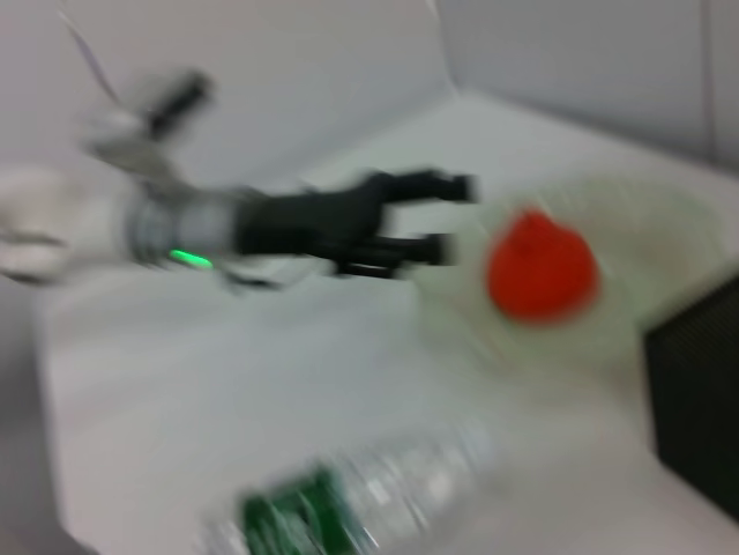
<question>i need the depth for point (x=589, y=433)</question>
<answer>16.5in</answer>
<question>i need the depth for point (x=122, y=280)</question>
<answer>29.2in</answer>
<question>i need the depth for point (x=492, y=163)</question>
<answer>27.5in</answer>
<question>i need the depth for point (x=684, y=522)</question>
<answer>14.3in</answer>
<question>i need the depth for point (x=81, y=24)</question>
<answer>30.1in</answer>
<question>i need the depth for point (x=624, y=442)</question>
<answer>16.0in</answer>
